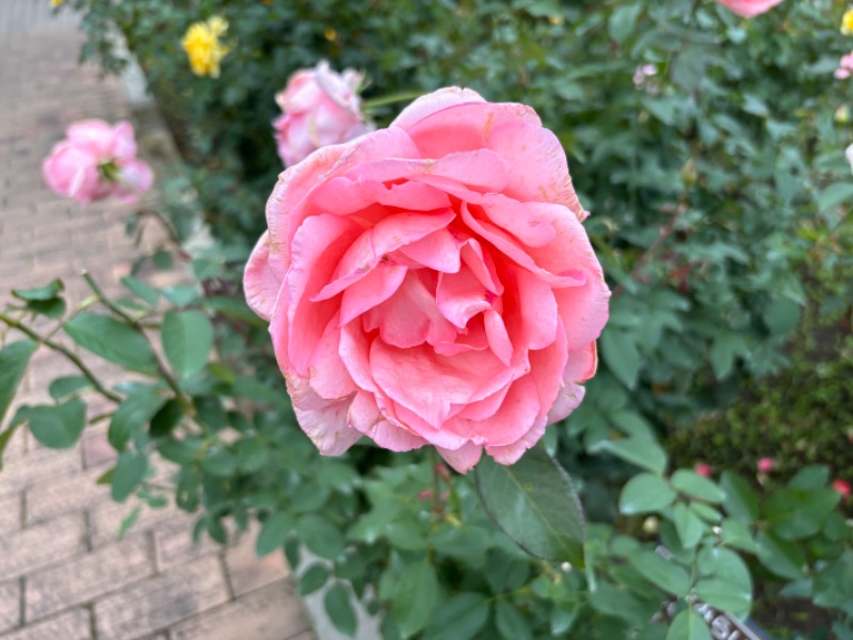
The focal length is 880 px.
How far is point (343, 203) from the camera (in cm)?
29.1
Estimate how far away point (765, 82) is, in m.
0.728
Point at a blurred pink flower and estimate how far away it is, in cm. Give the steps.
Position in the image: (97, 163)
Edges: (45, 160), (149, 166)
Span in the image = √((149 − 45)² + (166 − 160)²) = 104 px
Real span ≈ 6.7 cm
Distance from the camera = focal length × real span / span in the image = 880 × 6.7 / 104 = 56.7 cm
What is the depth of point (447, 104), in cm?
29.4
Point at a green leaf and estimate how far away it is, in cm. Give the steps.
Position in the image: (534, 506)
Edges: (487, 457), (582, 565)
Span in the image = √((582 − 487)² + (565 − 457)²) = 144 px
Real span ≈ 5.4 cm
Distance from the camera = focal length × real span / span in the image = 880 × 5.4 / 144 = 33.0 cm
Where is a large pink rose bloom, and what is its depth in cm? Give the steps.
Position in the image: (433, 283)
Edges: (401, 449), (465, 91)
Span in the image = √((465 − 401)² + (449 − 91)²) = 364 px
Real span ≈ 12.2 cm
Distance from the camera = focal length × real span / span in the image = 880 × 12.2 / 364 = 29.5 cm
